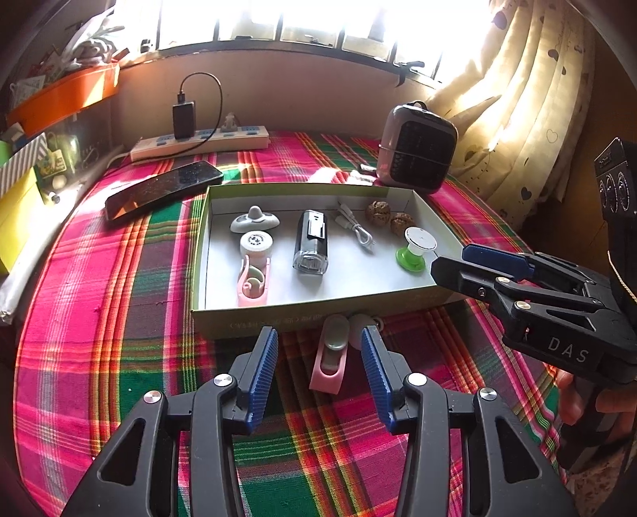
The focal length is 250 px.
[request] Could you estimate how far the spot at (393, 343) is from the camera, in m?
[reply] 0.172 meters
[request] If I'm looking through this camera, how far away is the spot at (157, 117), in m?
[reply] 0.384 meters
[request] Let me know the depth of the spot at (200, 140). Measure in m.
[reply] 0.335 meters
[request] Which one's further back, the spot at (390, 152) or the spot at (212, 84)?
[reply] the spot at (212, 84)
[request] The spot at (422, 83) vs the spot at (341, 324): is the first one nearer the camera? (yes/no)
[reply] no
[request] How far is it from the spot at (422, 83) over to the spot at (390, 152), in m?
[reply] 0.389 meters
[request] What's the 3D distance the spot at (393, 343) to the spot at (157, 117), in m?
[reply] 0.617 meters
